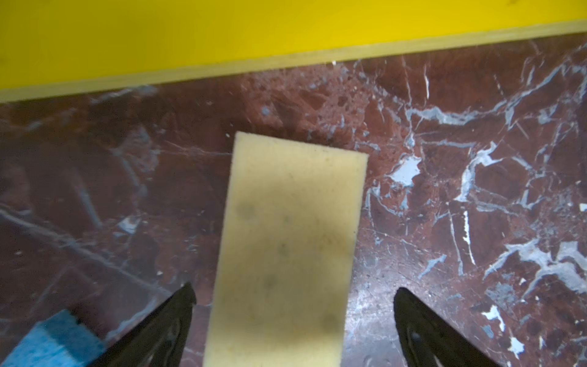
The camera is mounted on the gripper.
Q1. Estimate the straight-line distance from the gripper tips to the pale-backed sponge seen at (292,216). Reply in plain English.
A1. The straight-line distance between the gripper tips and the pale-backed sponge seen at (292,216) is 37 mm.

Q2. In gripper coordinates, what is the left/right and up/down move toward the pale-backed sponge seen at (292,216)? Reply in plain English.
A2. The sideways and vertical offset from the gripper's axis to the pale-backed sponge seen at (292,216) is 1 mm to the right and 26 mm up.

